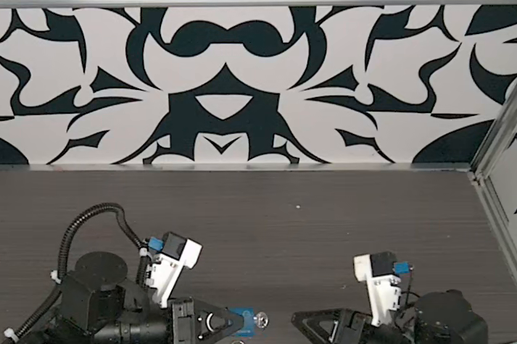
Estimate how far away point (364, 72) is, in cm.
111.0
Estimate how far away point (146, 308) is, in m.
0.652
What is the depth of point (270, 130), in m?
1.229
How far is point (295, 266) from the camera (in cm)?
67.7
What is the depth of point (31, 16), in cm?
100.4
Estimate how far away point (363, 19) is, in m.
1.017
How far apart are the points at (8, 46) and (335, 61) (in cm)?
63.6
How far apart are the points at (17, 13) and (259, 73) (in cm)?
47.1
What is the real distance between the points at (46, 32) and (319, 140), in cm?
61.6
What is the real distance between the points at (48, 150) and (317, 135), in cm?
60.9
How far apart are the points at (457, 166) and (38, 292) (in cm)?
107.1
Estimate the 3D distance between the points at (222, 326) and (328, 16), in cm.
64.3
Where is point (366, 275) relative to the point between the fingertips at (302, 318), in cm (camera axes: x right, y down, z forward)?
7.1, -6.2, -5.3
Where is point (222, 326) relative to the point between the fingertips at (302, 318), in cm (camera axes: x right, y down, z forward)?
-10.8, 0.2, -4.7
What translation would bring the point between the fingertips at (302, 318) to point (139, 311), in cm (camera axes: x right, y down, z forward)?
-20.8, -2.4, -9.5
